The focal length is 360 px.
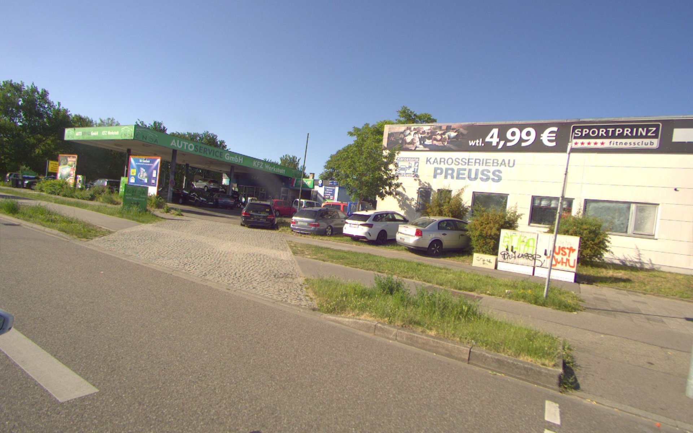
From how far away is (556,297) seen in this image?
26.6ft

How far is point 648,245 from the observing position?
14471mm

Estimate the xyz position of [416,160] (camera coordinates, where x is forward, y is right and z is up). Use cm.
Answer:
(1975, 381, 349)

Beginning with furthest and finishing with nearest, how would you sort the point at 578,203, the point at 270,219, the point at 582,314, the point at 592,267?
the point at 270,219
the point at 578,203
the point at 592,267
the point at 582,314

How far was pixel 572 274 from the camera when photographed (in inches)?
445

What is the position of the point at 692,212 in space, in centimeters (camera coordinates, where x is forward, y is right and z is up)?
(1383, 1337, 52)

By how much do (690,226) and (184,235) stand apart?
19698mm

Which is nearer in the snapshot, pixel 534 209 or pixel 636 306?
pixel 636 306

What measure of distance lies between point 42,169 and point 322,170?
36753mm

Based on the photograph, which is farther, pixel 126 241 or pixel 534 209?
pixel 534 209

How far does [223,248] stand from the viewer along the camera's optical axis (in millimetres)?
11369

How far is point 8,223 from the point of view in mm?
12769

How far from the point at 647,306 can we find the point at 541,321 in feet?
15.0

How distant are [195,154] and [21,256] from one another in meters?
26.3

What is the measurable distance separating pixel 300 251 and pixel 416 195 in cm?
926

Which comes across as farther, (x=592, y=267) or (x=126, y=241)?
(x=592, y=267)

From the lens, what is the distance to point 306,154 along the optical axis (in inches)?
903

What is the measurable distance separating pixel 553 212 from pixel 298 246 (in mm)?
11662

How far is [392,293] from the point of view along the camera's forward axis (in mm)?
6925

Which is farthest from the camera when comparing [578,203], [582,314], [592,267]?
[578,203]

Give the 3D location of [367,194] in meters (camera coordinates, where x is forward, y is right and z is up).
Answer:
(17.85, 0.98, 1.52)

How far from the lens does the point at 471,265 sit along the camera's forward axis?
12912 mm

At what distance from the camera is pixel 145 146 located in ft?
104
